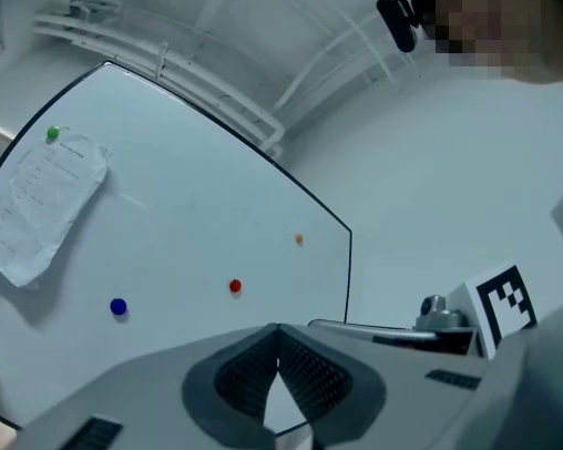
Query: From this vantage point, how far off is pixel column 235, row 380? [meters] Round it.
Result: Estimated at 0.06 m.
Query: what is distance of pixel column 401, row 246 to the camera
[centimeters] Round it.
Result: That's 72 cm.
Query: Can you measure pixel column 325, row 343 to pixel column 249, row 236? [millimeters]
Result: Approximately 372 mm.
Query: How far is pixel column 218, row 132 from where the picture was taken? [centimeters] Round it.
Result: Maybe 44 cm.
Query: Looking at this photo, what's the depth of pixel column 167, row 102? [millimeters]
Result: Estimated at 348 mm.
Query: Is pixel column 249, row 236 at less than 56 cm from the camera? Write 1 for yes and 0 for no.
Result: 1
